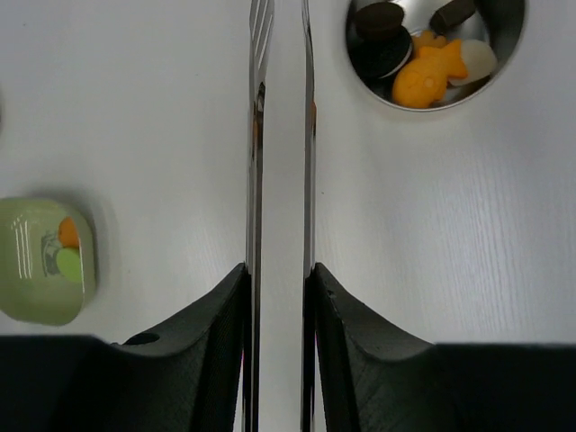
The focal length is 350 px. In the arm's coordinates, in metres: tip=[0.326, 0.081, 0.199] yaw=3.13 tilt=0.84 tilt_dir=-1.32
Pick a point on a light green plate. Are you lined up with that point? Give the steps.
Light green plate: pixel (37, 294)
Spot straight below the gripper: (337, 228)
Gap right in the image ≈ -0.363 m
Gap up in the image ≈ -0.093 m
Image right, in the arm's axes = (cos(yaw), sin(yaw)) = (cos(3.13), sin(3.13)) = (-1.000, 0.012)
Image up, in the arm's axes = (-sin(yaw), cos(yaw)) = (-0.012, -1.000)
Move = gap right × image right + gap up × image up = -0.363 × (-1.000, 0.012) + (-0.093) × (-0.012, -1.000) = (0.364, 0.089) m
New position = tip + move = (0.326, 0.081) + (0.364, 0.089) = (0.690, 0.170) m
Length of the move = √(0.364² + 0.089²) = 0.375 m
Lined up (within 0.02 m)? 0.375 ≥ 0.02, so no
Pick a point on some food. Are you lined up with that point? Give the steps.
Food: pixel (420, 83)
Spot straight below the gripper: (337, 228)
Gap right in the image ≈ 0.065 m
Gap up in the image ≈ 0.112 m
Image right, in the arm's axes = (cos(yaw), sin(yaw)) = (cos(3.13), sin(3.13)) = (-1.000, 0.012)
Image up, in the arm's axes = (-sin(yaw), cos(yaw)) = (-0.012, -1.000)
Move = gap right × image right + gap up × image up = 0.065 × (-1.000, 0.012) + 0.112 × (-0.012, -1.000) = (-0.066, -0.111) m
New position = tip + move = (0.326, 0.081) + (-0.066, -0.111) = (0.260, -0.030) m
Length of the move = √((-0.066)² + (-0.111)²) = 0.129 m
Lined up (within 0.02 m)? 0.129 ≥ 0.02, so no
